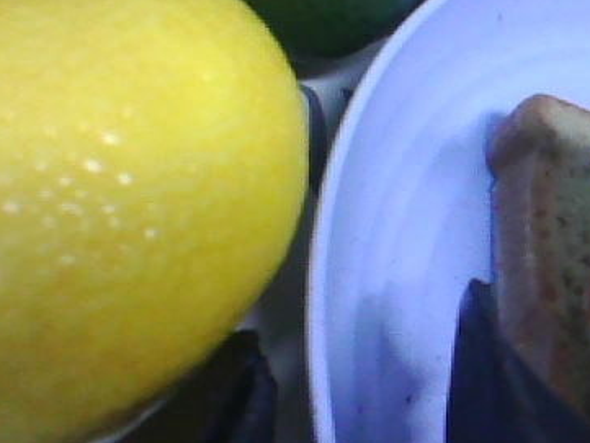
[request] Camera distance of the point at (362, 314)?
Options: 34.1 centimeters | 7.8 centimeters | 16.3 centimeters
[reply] 16.3 centimeters
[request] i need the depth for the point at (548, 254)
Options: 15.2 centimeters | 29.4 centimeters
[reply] 15.2 centimeters
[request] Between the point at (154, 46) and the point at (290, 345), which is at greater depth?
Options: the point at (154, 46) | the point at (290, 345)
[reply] the point at (290, 345)
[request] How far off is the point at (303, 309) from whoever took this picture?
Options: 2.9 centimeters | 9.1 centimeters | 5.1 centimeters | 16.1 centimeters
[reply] 16.1 centimeters
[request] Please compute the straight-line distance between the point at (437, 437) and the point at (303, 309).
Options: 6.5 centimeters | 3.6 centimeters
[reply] 3.6 centimeters
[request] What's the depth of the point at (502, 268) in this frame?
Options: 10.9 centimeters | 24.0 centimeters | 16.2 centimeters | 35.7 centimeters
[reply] 16.2 centimeters
